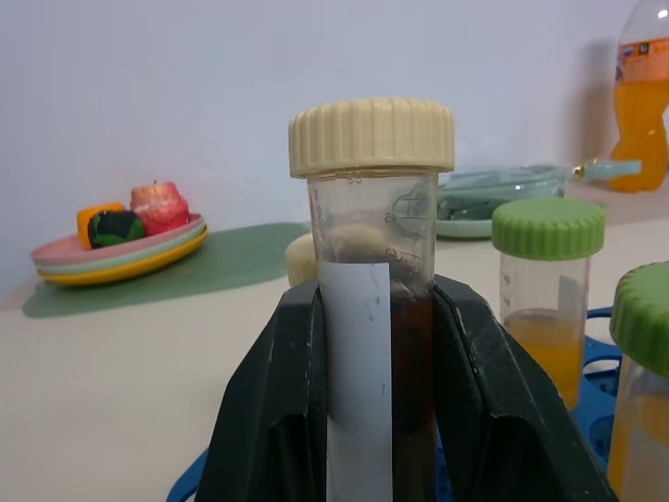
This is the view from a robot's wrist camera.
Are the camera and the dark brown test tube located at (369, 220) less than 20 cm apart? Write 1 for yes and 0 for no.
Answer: 1
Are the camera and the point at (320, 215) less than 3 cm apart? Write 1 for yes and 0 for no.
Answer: 0
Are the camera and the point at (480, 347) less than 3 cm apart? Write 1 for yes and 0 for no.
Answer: 0
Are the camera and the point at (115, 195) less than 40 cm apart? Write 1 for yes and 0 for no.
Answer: 0
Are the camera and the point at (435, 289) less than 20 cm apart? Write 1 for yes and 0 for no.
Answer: 1
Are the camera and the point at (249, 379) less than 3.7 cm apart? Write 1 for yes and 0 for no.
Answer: 0
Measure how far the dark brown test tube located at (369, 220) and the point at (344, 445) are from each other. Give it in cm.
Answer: 4.5
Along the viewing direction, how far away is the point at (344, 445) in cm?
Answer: 8.3
